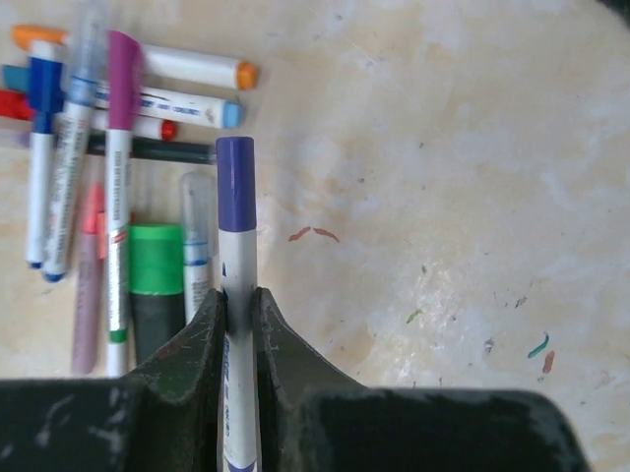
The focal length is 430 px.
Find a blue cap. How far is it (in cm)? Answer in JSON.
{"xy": [234, 147], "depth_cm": 13.4}
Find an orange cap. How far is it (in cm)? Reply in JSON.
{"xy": [26, 33], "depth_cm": 20.5}
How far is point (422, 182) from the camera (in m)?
0.185
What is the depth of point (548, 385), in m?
0.184
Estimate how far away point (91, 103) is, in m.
0.191
